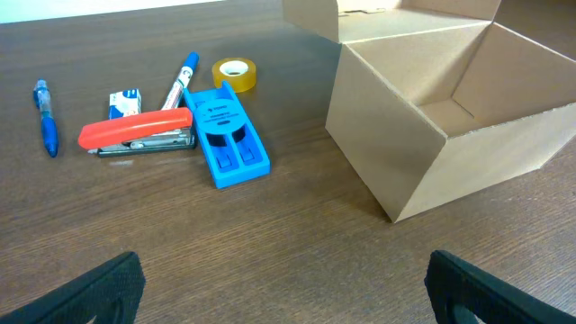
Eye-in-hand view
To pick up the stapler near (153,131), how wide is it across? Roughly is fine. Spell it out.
four centimetres
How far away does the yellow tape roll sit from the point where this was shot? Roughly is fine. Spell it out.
thirty-seven centimetres
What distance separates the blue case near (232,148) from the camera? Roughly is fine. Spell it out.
twenty-eight centimetres
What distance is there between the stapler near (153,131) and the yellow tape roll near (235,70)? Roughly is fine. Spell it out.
fifteen centimetres
